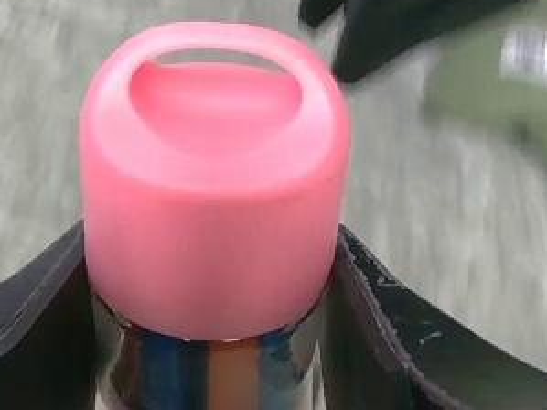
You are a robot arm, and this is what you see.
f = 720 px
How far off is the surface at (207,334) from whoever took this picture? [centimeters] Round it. 11
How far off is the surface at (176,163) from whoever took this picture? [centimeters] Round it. 10
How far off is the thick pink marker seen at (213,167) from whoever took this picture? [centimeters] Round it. 10
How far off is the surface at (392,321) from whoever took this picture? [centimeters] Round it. 9
